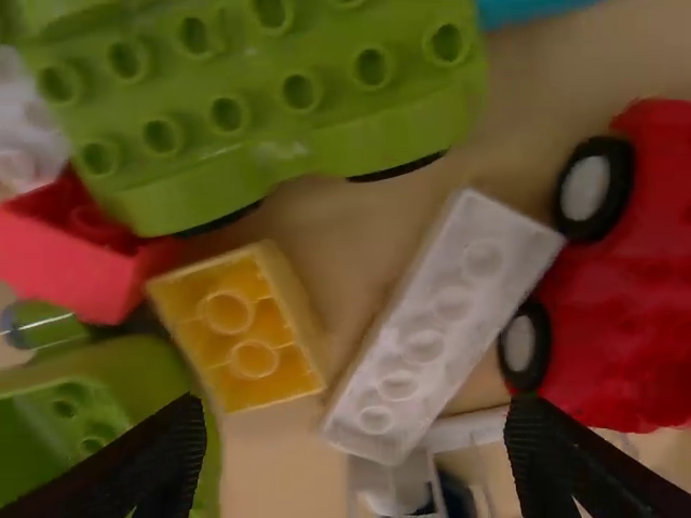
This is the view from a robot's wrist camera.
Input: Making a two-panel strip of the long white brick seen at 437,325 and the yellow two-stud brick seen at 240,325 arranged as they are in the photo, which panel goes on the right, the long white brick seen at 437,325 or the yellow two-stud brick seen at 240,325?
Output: the long white brick
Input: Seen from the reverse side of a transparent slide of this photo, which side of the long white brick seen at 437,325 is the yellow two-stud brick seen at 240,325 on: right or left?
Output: right
